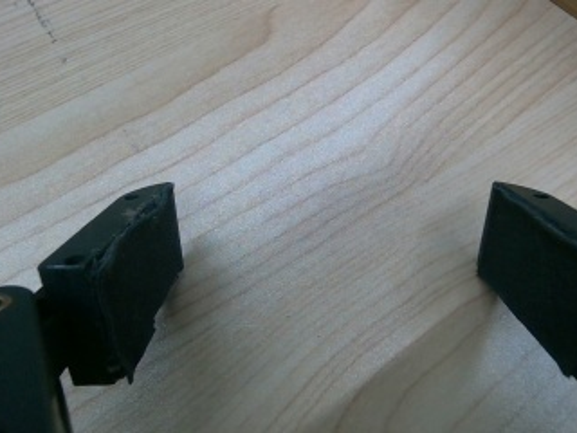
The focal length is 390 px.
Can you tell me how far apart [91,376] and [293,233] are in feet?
0.182

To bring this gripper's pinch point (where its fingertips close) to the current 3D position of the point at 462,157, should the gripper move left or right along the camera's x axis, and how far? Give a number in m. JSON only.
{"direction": "right", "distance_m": 0.037}

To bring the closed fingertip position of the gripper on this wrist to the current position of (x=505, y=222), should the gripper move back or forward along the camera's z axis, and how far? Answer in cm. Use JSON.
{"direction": "back", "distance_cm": 2.9}

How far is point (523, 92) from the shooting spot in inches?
4.82

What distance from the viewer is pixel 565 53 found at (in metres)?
0.129

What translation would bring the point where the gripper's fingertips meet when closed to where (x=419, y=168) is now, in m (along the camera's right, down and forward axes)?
(0.023, -0.016, 0.001)

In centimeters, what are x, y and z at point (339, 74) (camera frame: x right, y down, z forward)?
(1.7, -4.6, 12.7)

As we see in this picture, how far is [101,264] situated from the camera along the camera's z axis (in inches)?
2.53

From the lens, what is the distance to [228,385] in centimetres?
8.9

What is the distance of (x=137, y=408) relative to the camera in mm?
88

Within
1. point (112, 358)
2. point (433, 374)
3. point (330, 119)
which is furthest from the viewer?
point (330, 119)

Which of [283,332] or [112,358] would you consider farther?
[283,332]

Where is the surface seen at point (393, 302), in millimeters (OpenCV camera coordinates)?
(26, 21, 96)

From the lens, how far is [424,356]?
9.1 centimetres

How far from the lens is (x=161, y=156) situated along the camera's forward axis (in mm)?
116

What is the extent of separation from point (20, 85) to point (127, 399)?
0.342ft

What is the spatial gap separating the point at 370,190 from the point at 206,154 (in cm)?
4.9

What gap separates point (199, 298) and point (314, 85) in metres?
0.075

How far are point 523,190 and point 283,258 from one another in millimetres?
58

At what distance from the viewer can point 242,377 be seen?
0.295 ft

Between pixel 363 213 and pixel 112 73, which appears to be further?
pixel 112 73

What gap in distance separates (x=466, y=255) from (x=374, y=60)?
2.80 inches

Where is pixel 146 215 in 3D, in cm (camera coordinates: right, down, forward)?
(-2.8, 0.0, 7.9)

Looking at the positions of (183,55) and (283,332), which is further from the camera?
(183,55)

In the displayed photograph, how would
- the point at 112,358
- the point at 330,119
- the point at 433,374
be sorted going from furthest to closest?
1. the point at 330,119
2. the point at 433,374
3. the point at 112,358

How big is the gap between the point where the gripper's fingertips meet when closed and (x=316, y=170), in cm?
1.7

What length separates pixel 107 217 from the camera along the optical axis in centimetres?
7.7
